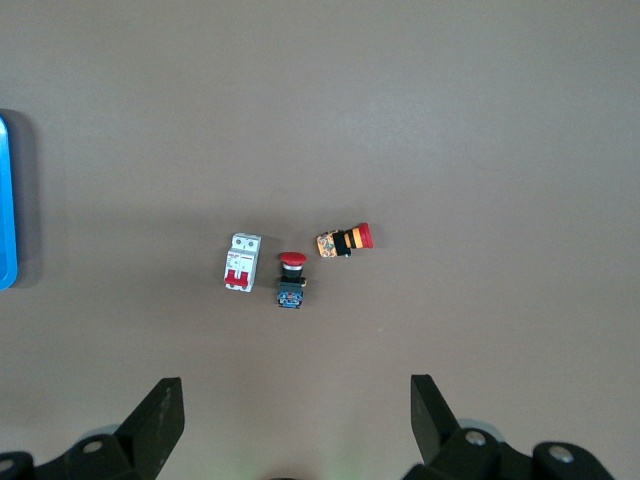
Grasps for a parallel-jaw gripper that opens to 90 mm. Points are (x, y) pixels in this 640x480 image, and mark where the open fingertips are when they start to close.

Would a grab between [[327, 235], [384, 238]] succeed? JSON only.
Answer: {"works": false, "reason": "finger_hits_object"}

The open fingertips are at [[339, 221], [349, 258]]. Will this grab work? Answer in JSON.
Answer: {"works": true}

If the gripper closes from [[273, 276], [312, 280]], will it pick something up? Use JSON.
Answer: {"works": true}

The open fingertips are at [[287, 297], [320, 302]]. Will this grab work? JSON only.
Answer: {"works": false, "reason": "finger_hits_object"}

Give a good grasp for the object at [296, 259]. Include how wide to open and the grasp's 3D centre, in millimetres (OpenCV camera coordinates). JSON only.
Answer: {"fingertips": [[274, 275], [312, 279]], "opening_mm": 57, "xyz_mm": [-43, 54, 582]}

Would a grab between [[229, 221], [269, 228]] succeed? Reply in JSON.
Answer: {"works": false, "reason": "misses"}

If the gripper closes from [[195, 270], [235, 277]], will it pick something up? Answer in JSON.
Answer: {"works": false, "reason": "finger_hits_object"}

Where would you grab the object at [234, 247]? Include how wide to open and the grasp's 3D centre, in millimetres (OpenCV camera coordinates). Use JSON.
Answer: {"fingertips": [[223, 254], [263, 261]], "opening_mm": 57, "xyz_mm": [-110, 23, 544]}

